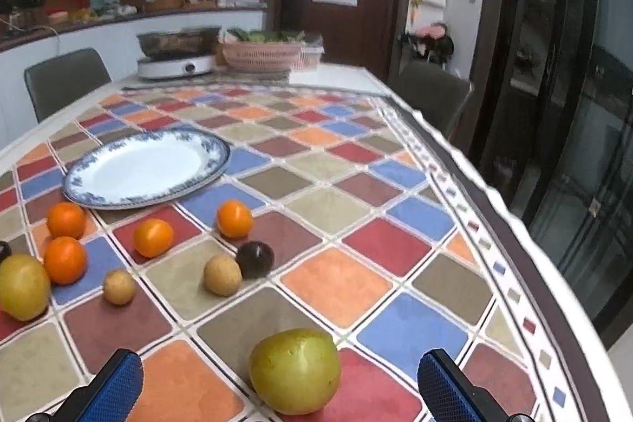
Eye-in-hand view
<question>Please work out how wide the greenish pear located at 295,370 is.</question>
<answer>About 4.7 cm</answer>
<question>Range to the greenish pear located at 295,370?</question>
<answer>About 15.4 cm</answer>
